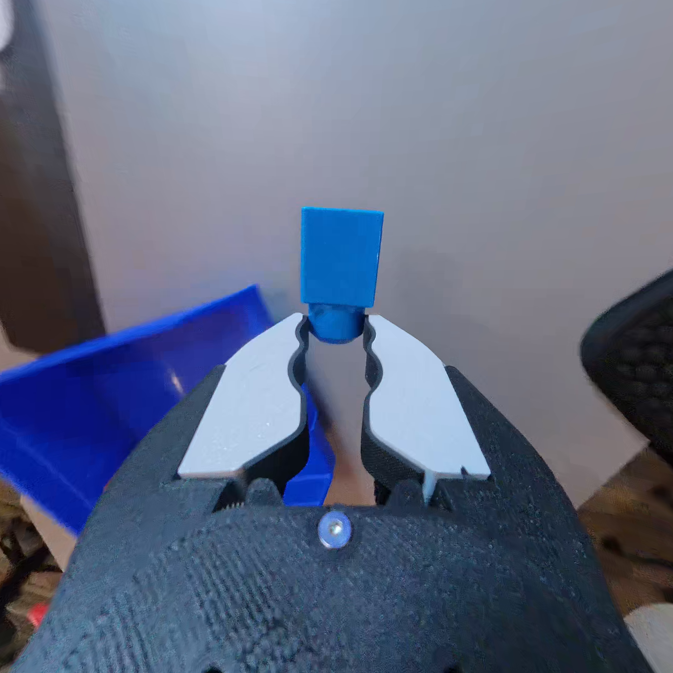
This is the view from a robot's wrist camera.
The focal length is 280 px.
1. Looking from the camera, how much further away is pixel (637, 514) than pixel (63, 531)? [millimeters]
about 789 millimetres
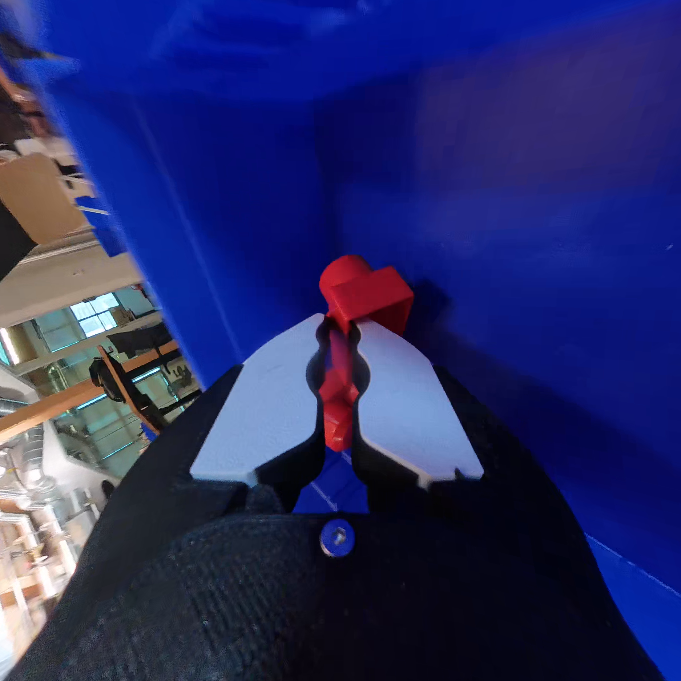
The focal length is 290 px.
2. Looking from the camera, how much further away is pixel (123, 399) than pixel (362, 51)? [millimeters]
about 2440 millimetres
